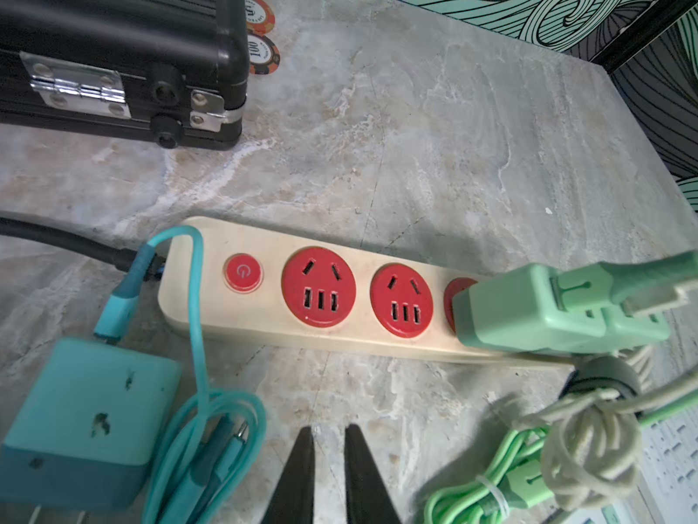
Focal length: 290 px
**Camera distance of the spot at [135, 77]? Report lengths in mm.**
It's roughly 121 millimetres from the lens.

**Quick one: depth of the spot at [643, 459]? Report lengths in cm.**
Around 22 centimetres.

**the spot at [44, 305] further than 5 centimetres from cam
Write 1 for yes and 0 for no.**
1

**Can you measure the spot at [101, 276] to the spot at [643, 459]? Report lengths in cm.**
That's roughly 36 centimetres.

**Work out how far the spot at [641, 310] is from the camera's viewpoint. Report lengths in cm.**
It's roughly 13 centimetres from the lens.

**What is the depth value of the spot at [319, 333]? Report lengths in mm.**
That's 134 millimetres.

